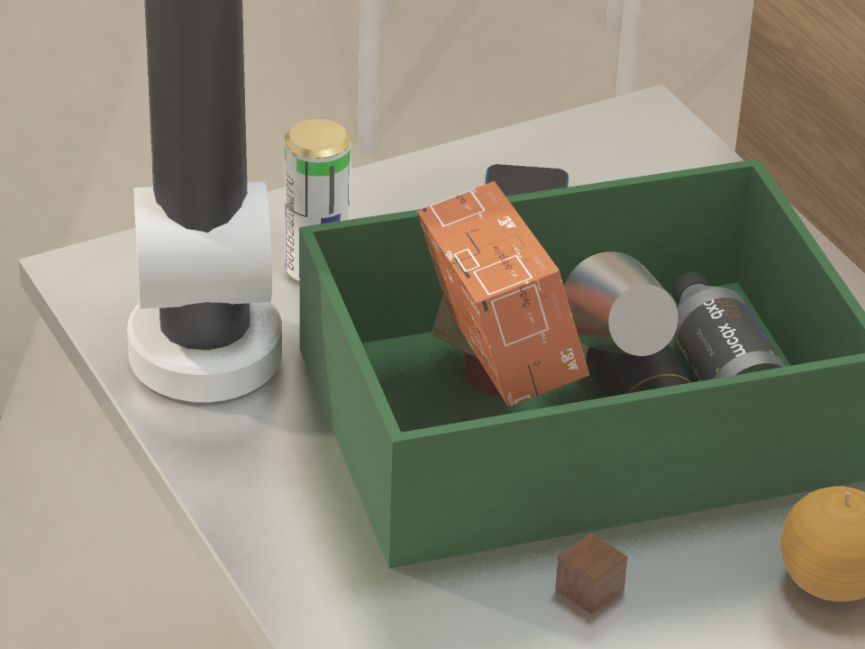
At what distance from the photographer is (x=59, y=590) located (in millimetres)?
3107

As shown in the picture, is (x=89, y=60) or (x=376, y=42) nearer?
(x=376, y=42)

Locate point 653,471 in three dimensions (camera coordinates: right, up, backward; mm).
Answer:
(161, -107, -1868)

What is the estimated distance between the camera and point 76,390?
11.168ft

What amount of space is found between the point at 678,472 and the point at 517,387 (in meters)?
0.147

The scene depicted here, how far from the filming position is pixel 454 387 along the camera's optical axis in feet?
6.589

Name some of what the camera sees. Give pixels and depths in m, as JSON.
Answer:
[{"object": "cup", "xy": [620, 306], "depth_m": 1.860}, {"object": "can", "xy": [314, 180], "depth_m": 2.041}]

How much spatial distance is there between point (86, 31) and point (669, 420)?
243.9 cm

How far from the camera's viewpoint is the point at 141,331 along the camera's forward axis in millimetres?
2000

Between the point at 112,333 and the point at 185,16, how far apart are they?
32.5 centimetres

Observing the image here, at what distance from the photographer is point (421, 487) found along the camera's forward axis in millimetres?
1810

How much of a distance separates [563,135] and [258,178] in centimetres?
155.4

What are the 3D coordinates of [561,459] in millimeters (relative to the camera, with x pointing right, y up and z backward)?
(92, -96, -1833)

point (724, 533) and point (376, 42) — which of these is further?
point (376, 42)

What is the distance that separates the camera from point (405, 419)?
1.976 meters

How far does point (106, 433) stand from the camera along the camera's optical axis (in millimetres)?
3339

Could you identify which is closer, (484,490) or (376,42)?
(484,490)

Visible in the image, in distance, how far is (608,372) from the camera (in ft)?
6.409
